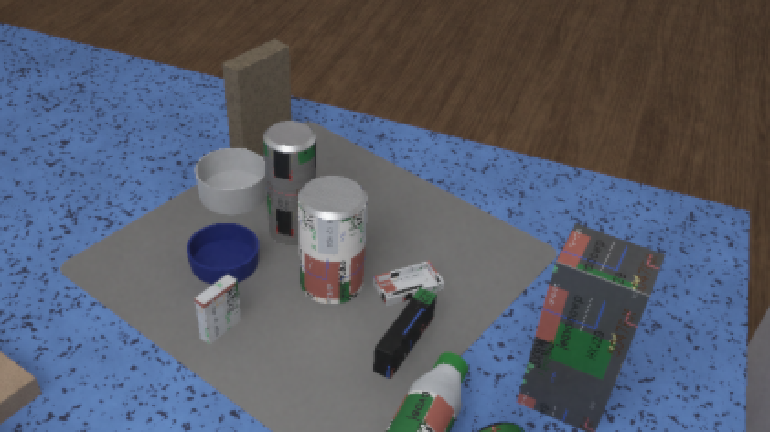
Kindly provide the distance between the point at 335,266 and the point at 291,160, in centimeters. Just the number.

11.7

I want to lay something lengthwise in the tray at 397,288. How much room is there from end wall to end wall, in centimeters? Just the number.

6.1

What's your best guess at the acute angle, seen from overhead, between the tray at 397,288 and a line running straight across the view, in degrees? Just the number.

24

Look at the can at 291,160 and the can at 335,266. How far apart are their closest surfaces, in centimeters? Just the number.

3.3

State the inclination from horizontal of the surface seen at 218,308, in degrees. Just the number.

90

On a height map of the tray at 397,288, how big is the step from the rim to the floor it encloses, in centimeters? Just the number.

0.8

